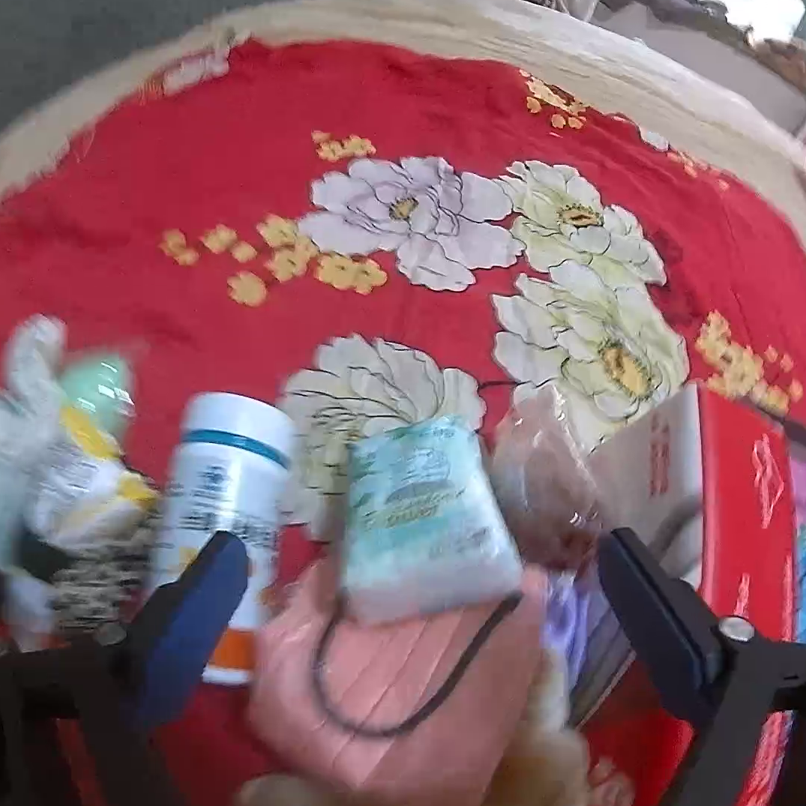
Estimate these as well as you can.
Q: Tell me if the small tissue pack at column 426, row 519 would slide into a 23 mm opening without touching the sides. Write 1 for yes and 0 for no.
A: 0
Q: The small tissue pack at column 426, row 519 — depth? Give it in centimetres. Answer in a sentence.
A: Along the camera's viewing axis, the small tissue pack at column 426, row 519 is 14.2 cm out.
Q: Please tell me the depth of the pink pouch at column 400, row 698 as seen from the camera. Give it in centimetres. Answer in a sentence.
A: In this image, the depth of the pink pouch at column 400, row 698 is roughly 11.6 cm.
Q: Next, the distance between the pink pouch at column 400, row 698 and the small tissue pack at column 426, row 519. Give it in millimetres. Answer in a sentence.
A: As the crow flies, the pink pouch at column 400, row 698 to the small tissue pack at column 426, row 519 is 58 mm.
